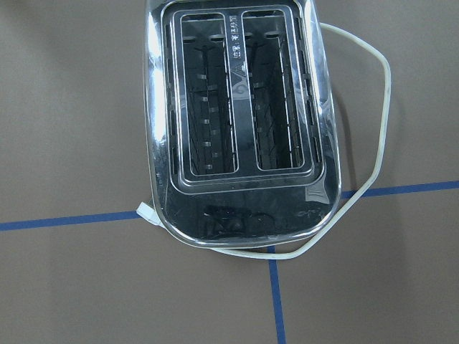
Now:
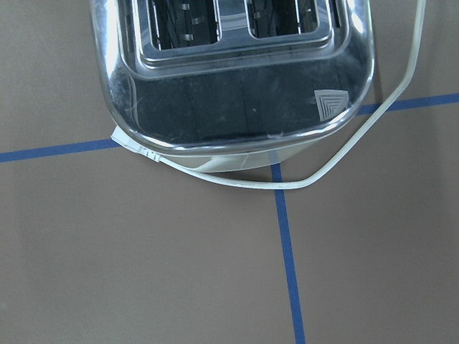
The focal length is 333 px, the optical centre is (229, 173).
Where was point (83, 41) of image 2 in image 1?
[117, 130]
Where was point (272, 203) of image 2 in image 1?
[266, 270]
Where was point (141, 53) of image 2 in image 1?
[183, 176]
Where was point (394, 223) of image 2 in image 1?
[367, 291]
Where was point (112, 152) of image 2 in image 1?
[136, 222]
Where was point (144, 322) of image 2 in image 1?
out of view
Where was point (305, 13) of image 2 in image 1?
[295, 147]
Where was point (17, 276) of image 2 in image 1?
[44, 329]
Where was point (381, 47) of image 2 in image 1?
[356, 145]
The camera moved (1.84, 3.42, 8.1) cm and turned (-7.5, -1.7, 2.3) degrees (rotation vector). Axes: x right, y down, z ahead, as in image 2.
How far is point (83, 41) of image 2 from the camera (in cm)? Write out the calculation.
Match in image 1: (117, 130)
Lens distortion: small
With the camera's turn undone = (117, 130) rotated by (7.5, 1.7, -2.3) degrees = (123, 90)
Parallax in y = 90 - 41 = 49 px
Pixels from centre = 90 - 173 = -83 px
Depth = (focal length · move down - pixels from centre · move ahead) / parallax = (333 · 3.42 - (-83) · 8.1) / 49 = (1138.86 - (-672.3)) / 49 = 1811.16 / 49 = 37.0 cm
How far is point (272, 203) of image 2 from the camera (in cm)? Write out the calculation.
Match in image 1: (266, 270)
Lens distortion: small
With the camera's turn undone = (266, 270) rotated by (7.5, 1.7, -2.3) degrees = (278, 223)
Parallax in y = 223 - 203 = 20 px
Pixels from centre = 223 - 173 = 50 px
Depth = (focal length · move down - pixels from centre · move ahead) / parallax = (333 · 3.42 - 50 · 8.1) / 20 = (1138.86 - 405) / 20 = 733.86 / 20 = 36.7 cm
